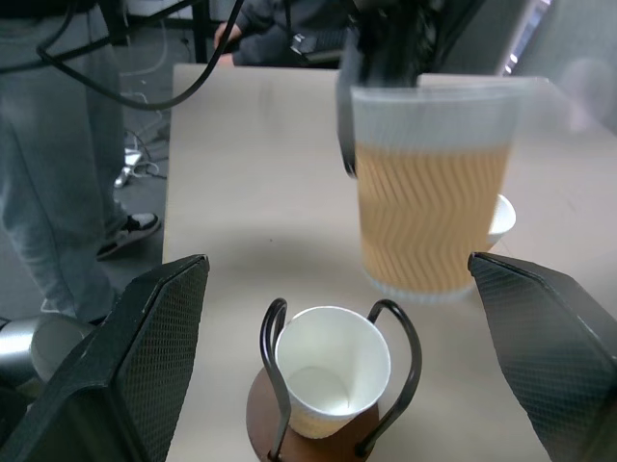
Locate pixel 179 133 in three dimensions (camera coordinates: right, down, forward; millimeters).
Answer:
(-173, -137, 531)

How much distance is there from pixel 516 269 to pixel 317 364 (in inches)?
10.00

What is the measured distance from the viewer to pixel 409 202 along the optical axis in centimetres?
16.6

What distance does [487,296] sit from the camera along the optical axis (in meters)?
0.094

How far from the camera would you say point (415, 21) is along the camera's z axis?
16.9 centimetres

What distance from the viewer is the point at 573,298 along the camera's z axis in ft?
0.230

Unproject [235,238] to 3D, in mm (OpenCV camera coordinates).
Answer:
(-74, 8, 417)

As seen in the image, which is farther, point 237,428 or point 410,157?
point 237,428

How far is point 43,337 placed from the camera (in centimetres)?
36.2

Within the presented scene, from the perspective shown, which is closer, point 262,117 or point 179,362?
point 179,362

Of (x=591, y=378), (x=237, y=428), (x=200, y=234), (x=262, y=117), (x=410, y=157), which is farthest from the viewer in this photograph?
(x=262, y=117)

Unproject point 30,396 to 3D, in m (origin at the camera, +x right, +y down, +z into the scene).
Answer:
(-0.255, 0.154, 0.350)

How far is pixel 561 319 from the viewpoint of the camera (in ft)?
0.223

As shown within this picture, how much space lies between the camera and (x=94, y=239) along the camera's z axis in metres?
0.854

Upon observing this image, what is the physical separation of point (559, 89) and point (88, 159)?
1026mm

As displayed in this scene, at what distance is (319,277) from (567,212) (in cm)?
37.5

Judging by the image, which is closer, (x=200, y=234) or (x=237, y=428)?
(x=237, y=428)

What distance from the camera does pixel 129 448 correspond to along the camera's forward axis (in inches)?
2.40

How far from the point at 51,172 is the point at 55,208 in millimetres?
85

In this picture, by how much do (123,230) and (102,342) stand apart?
52.19 inches

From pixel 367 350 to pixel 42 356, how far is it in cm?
30.9

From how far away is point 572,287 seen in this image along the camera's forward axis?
74 mm

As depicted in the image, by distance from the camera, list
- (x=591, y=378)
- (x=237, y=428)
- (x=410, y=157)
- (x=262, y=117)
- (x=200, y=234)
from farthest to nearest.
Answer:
(x=262, y=117)
(x=200, y=234)
(x=237, y=428)
(x=410, y=157)
(x=591, y=378)
